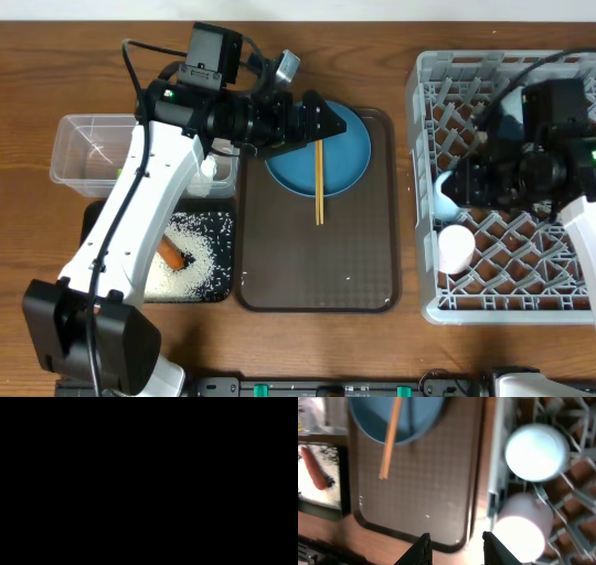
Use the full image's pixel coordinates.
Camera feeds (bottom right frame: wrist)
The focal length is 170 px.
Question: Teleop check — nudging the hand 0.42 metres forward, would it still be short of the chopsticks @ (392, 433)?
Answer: No.

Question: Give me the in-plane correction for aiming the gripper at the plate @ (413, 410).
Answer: 0.079 metres to the left; 0.061 metres up.

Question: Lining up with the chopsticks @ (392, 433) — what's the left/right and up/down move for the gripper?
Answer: 0.107 metres to the left; 0.027 metres up.

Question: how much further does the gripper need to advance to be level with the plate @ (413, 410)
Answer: 0.284 metres.

